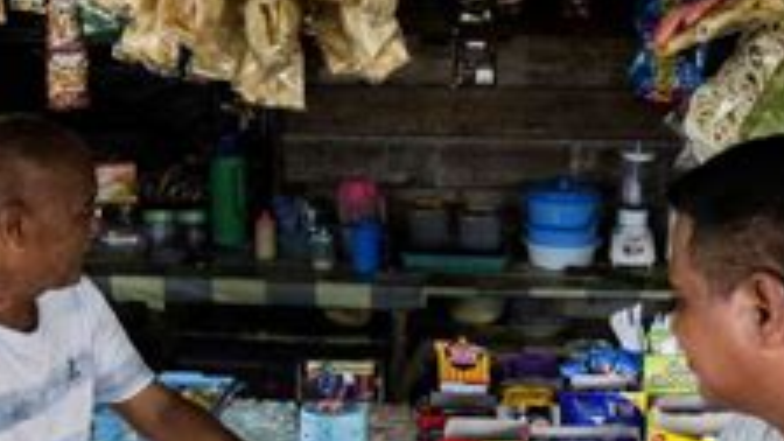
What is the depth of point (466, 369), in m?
3.852
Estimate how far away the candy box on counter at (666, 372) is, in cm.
351.0
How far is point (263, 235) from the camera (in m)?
5.535
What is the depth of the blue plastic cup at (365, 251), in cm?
545.7
